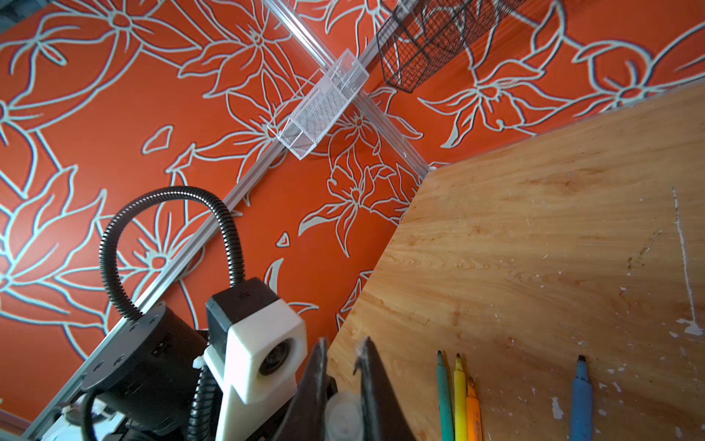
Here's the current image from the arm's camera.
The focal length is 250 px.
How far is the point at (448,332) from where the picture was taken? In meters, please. 0.418
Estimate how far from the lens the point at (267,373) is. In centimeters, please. 11.3
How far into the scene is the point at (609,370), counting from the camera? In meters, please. 0.253
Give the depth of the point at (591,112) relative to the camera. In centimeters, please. 48.7
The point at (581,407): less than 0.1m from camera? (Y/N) N.
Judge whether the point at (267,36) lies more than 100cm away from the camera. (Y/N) N.
